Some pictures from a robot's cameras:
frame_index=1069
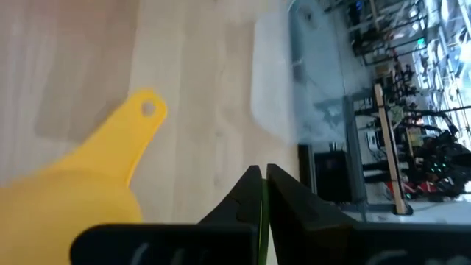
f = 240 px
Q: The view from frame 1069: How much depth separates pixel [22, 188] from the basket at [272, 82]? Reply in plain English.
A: About 24.0 centimeters.
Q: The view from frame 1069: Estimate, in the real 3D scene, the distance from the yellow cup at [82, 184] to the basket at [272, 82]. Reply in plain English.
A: Somewhere around 28.1 centimeters.
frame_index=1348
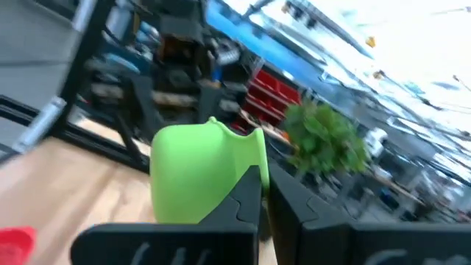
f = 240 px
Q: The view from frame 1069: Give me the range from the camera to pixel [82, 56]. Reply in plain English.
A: Pixel [82, 56] sits about 14.1 centimeters away.
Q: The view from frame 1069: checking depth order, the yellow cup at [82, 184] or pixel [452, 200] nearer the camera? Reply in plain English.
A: The yellow cup at [82, 184] is the nearer one.
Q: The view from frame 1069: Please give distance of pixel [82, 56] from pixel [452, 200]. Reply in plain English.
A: Looks like 347.9 centimeters.
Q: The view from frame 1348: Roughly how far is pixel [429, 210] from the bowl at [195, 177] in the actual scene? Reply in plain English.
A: Close to 611.5 centimeters.
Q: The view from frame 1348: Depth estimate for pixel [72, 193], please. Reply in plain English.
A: That's 47.2 centimeters.
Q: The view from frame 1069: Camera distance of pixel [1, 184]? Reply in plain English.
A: It's 10.6 centimeters away.
